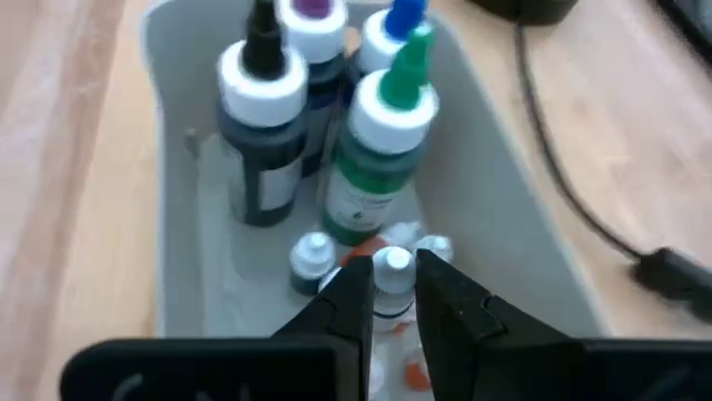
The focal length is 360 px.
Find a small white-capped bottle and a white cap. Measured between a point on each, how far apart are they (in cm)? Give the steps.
Small white-capped bottle: pixel (394, 261), depth ≈ 9.9 cm
White cap: pixel (263, 104), depth ≈ 11.5 cm
Gap in the image plane ≈ 6.2 cm
Depth gap = 11.5 - 9.9 = 1.6 cm
Straight-line distance = √(gap in the image plane² + depth gap²) = √(6.2² + 1.6²) = 6.4 cm
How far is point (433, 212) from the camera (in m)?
0.203
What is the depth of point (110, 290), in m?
0.165
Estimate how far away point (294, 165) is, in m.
0.149
